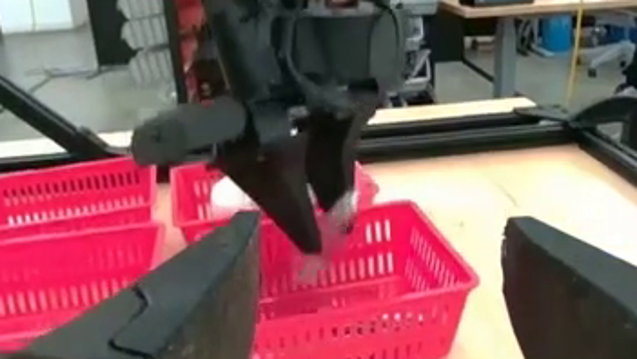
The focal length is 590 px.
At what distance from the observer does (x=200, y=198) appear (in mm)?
506

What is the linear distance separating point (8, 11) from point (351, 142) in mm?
4934

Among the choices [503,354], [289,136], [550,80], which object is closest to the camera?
[289,136]

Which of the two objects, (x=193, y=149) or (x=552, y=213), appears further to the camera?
(x=552, y=213)

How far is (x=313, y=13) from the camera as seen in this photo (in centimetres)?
29.5

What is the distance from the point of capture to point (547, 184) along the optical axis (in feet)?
1.846

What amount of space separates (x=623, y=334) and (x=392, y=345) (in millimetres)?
274

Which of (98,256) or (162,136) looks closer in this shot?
(162,136)

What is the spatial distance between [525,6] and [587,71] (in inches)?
68.97

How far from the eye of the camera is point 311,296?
0.410 m

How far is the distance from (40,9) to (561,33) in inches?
151.26

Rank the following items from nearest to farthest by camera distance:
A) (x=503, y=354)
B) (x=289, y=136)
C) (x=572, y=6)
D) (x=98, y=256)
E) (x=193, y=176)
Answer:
(x=289, y=136) < (x=503, y=354) < (x=98, y=256) < (x=193, y=176) < (x=572, y=6)

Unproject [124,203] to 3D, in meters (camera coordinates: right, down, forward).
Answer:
(-0.176, 0.021, 0.535)

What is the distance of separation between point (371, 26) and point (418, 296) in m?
0.146

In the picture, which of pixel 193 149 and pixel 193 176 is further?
pixel 193 176

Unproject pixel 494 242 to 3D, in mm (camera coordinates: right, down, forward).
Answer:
(141, 49, 473)

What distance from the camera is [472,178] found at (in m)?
0.584

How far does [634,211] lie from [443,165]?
190 mm

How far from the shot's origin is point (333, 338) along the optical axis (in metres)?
0.322

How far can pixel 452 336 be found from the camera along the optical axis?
13.43 inches

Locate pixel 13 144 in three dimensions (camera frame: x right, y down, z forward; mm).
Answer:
(-394, -46, 754)

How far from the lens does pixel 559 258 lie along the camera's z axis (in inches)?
3.32

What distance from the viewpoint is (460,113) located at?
764 millimetres
